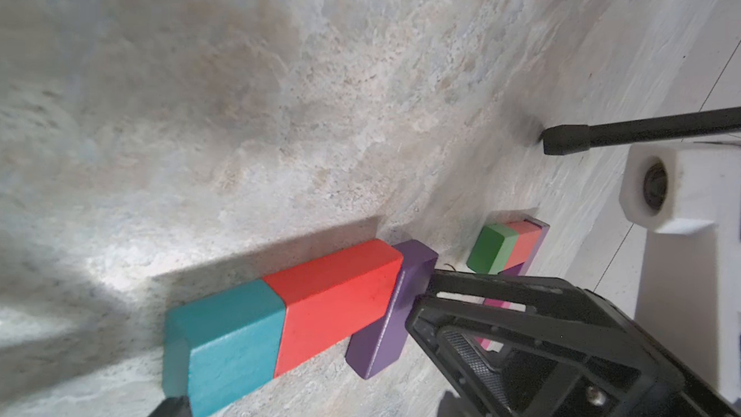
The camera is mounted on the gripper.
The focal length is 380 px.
For this image, determine the depth of the orange-red block @ (334, 291). I need it in cm. Format: JSON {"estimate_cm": 12.4}
remaining end effector advance to the green block @ (496, 242) in cm? Format: JSON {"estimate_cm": 14.1}
In this picture, how far from the camera is the purple block @ (375, 345) in cm? Format: JSON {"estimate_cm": 17.0}
Where do I need to move, side to side and up and down, to be pointing at the orange-red block @ (334, 291) in cm? Format: JSON Positive means right and down. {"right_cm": 0.5, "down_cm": -0.6}
